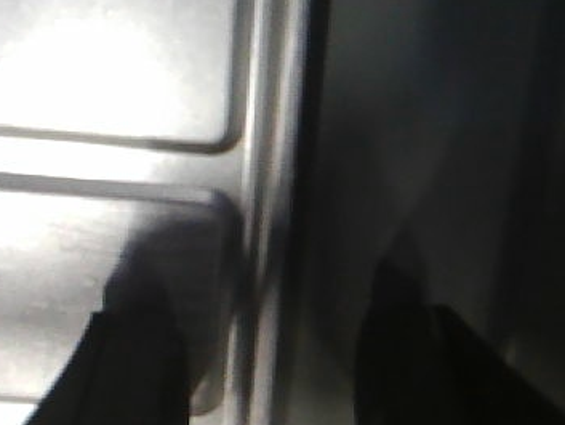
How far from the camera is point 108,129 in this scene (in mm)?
110

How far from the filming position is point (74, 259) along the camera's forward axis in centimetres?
11.6

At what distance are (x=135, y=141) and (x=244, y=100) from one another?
1.7 centimetres

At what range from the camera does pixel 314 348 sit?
123mm

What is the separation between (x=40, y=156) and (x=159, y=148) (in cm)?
1.7

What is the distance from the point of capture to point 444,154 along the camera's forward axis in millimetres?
113

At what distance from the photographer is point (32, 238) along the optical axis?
11.5cm

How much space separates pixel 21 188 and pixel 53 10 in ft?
0.086

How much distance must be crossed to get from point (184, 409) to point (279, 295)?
21mm

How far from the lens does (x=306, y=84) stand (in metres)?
0.108

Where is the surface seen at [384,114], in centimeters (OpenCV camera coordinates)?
(1.4, -1.4, 11.0)

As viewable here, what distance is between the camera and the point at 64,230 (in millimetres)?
114

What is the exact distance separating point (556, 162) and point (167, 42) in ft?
0.187

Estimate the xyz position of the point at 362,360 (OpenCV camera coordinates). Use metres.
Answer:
(0.011, 0.020, 0.113)

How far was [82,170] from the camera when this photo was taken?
112 millimetres

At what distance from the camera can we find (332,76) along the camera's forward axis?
0.354 ft

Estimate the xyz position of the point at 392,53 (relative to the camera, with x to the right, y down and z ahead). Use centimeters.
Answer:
(1.5, -2.2, 10.7)
